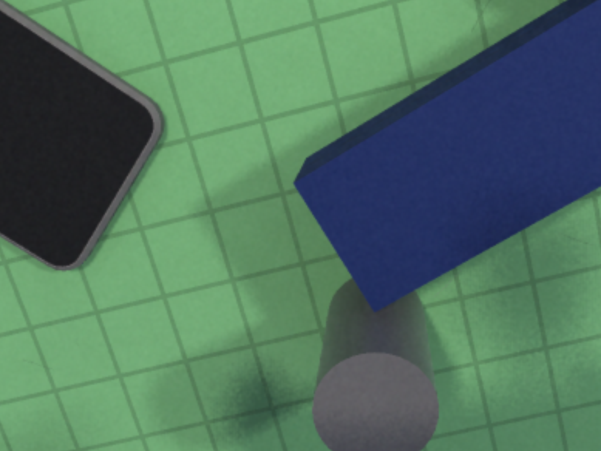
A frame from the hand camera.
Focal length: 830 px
the cylinder near column 374, row 380 depth from viewpoint = 22.5 cm.
depth of the block near column 504, row 139 = 23.5 cm.
depth to the spot at pixel column 68, row 77 = 28.1 cm.
the spot at pixel column 561, row 36 compared to the spot at pixel column 215, row 107, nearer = The spot at pixel column 561, row 36.
the spot at pixel column 479, row 448 observed depth = 30.9 cm.
depth at the spot at pixel column 158, row 11 = 28.2 cm.
estimated depth of the spot at pixel column 118, row 422 = 32.0 cm.
3D distance between the spot at pixel column 215, row 107 and the cylinder near column 374, row 380 = 11.5 cm.
